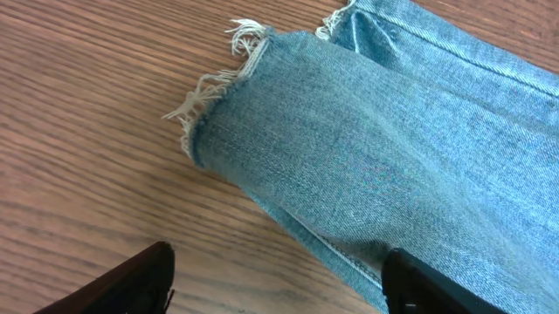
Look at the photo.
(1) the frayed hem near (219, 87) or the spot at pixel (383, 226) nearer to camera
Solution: The spot at pixel (383, 226).
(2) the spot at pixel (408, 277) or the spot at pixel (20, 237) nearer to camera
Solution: The spot at pixel (408, 277).
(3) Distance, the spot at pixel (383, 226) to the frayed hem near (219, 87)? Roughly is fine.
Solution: Approximately 0.10 m.
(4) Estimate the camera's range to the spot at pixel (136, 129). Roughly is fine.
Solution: Approximately 0.15 m.
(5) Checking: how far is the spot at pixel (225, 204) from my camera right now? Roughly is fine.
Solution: Approximately 0.15 m.
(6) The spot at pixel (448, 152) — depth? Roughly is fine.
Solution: Approximately 0.14 m.
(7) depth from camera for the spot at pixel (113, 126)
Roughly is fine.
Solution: Approximately 0.15 m.
